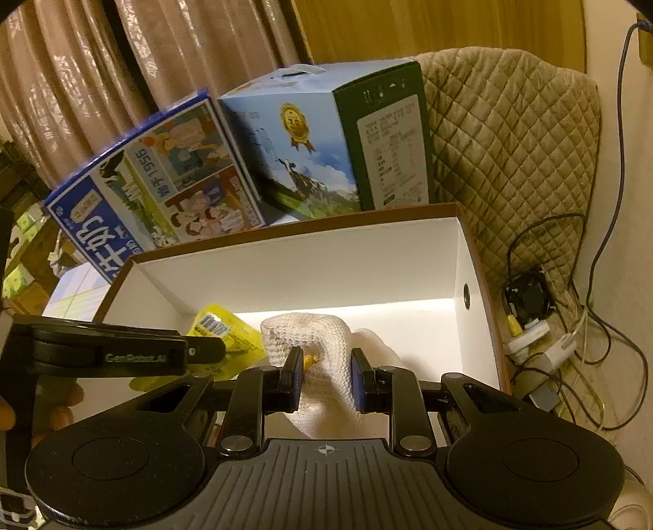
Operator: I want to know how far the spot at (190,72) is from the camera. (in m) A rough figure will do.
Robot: 1.02 m or so.
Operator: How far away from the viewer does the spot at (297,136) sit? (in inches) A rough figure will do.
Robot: 12 in.
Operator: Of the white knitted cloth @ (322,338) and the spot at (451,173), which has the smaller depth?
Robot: Should be the white knitted cloth @ (322,338).
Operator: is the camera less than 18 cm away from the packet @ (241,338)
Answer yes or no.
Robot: No.
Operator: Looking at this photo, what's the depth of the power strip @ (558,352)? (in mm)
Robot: Approximately 367 mm.
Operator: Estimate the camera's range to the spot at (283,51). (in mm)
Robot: Roughly 916 mm from the viewpoint.
